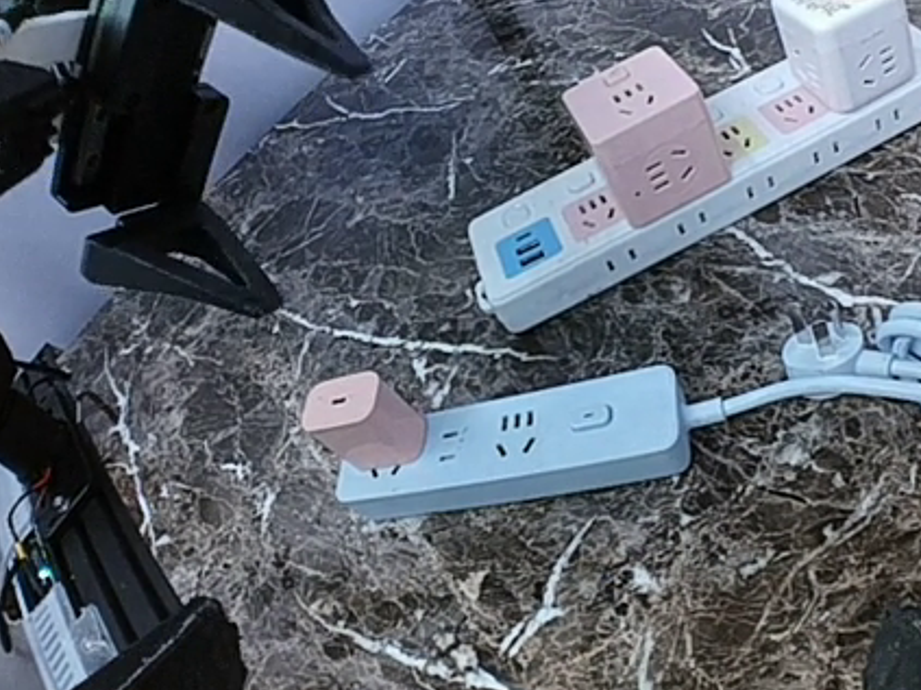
(1) Hit the white cube at (843, 18) sideways toward the farthest side edge of the frame. Which way is that, right or left?
Solution: left
(2) To centre the plug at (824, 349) in a zoomed-in view, which direction should the image itself be dragged, right or left?
Solution: left
(3) Suppose the white cube at (843, 18) and the pink cube at (641, 112) swapped positions. From the camera's view, which side of the white cube at (843, 18) would the pink cube at (641, 112) sit on, right or left?
Solution: right
(4) If each half of the frame held a separate inventory, which half's inventory, right or left, would contain the plug?
Solution: right
(5) Which image direction, left or right, takes a centred tool toward the pink cube at (641, 112)?
Solution: right
